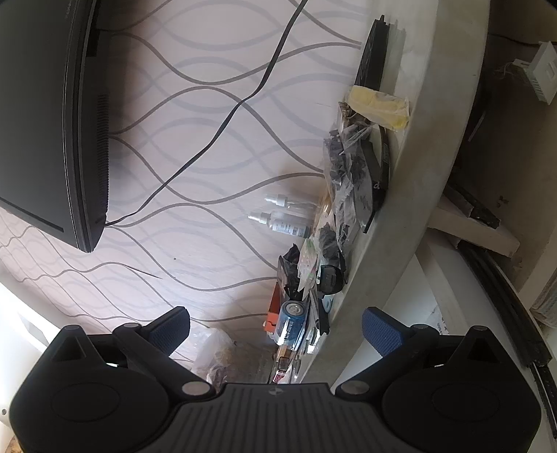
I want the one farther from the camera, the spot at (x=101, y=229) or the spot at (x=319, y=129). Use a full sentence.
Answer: In this photo, of the spot at (x=101, y=229) and the spot at (x=319, y=129), the more distant one is the spot at (x=101, y=229).
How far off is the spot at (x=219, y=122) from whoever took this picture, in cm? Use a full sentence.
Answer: The photo places the spot at (x=219, y=122) at a depth of 50.2 centimetres.
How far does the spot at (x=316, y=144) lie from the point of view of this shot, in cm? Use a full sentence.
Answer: Measured from the camera, the spot at (x=316, y=144) is 49.1 centimetres away.
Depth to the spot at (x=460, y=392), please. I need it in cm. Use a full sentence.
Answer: From the lens, the spot at (x=460, y=392) is about 4.4 centimetres away.
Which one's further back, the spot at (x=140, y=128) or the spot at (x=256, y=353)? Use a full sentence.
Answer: Between the spot at (x=140, y=128) and the spot at (x=256, y=353), the object deeper in the scene is the spot at (x=256, y=353).
